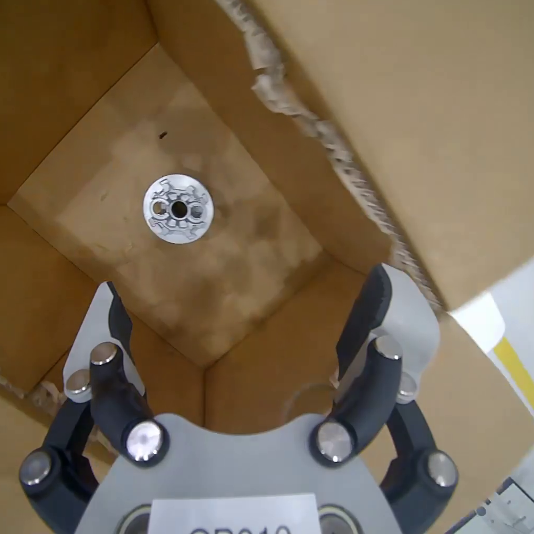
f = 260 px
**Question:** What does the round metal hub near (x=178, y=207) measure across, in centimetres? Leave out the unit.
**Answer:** 6.3

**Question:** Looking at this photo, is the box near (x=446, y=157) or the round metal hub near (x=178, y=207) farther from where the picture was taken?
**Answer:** round metal hub

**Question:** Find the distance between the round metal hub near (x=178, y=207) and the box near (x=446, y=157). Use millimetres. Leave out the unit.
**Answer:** 198

